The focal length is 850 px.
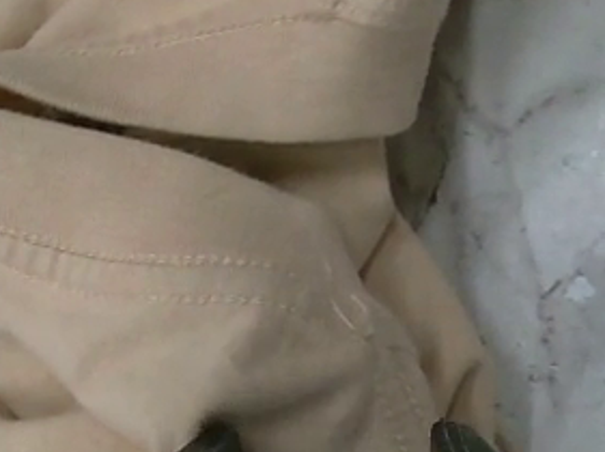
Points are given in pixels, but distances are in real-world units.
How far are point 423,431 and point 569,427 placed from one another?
50mm

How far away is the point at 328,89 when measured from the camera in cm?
16.7

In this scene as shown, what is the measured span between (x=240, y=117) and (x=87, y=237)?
3.6 cm

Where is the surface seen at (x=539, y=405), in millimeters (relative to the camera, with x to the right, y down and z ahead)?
(56, 43, 194)

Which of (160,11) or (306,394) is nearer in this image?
(306,394)

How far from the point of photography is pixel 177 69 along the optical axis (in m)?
0.168

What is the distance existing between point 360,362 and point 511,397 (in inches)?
2.45

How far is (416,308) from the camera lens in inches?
7.16

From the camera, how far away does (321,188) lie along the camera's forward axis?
176 millimetres

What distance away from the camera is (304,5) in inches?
6.61

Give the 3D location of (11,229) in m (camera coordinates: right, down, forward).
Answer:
(-0.053, 0.001, 0.162)

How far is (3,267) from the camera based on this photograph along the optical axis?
0.531 ft

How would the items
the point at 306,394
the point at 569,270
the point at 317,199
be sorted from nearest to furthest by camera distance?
the point at 306,394, the point at 317,199, the point at 569,270

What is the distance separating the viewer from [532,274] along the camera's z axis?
0.653 feet

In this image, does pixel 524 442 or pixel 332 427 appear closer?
pixel 332 427

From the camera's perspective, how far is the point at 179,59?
0.552ft

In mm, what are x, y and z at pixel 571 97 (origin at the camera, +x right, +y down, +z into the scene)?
(64, -30, 201)

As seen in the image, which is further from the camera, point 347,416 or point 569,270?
point 569,270

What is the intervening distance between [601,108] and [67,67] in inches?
4.63

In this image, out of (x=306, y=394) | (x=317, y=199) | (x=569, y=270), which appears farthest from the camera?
(x=569, y=270)

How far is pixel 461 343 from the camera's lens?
183 millimetres

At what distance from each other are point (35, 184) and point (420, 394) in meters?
0.082

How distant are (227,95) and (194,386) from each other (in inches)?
2.21
